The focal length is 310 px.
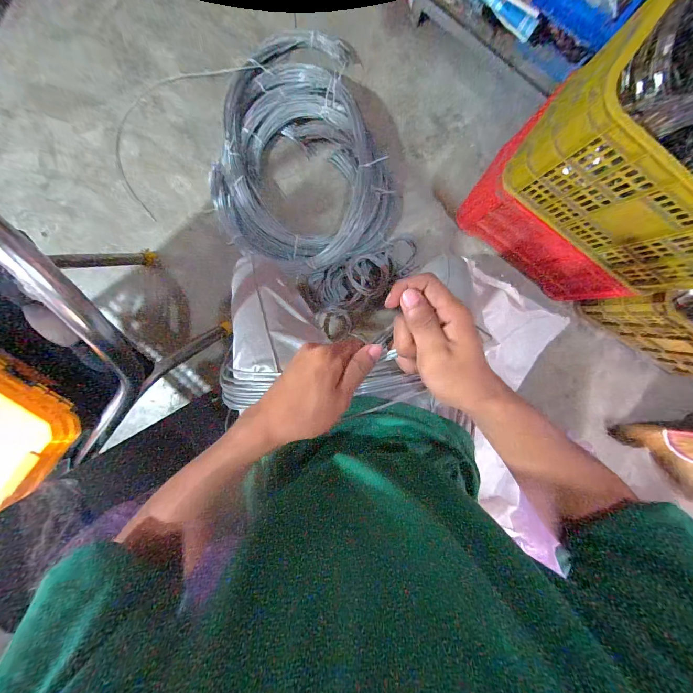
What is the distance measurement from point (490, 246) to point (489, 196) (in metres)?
0.166

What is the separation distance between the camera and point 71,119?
1.013 metres

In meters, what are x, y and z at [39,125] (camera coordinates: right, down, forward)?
(-1.009, -0.725, 1.018)

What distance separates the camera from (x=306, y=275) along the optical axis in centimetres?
107.9

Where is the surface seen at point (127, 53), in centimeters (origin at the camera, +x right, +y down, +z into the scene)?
(-70.8, -94.4, 100.1)

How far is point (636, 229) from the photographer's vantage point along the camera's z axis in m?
0.666

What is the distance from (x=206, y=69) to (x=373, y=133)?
1.906ft

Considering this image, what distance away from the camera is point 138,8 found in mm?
986

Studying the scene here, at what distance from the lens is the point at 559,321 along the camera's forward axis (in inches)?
44.03

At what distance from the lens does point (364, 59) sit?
104.3cm

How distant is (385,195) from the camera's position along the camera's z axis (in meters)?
1.033

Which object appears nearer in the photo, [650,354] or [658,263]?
[658,263]

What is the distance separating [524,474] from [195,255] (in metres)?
1.202

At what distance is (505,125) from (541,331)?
29.26 inches

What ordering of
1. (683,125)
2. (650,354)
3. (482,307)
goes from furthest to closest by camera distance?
(650,354)
(482,307)
(683,125)

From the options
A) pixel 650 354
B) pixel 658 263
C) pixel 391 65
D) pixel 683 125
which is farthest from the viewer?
pixel 650 354

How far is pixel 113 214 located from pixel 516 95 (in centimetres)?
146.4

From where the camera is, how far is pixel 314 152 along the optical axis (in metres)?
1.077

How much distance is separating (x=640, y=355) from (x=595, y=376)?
16.6 centimetres

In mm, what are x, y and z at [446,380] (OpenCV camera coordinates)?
(84, 29, 262)

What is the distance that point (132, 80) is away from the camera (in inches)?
39.45

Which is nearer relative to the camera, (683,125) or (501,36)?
(683,125)

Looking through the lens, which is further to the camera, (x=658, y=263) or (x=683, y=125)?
(x=658, y=263)
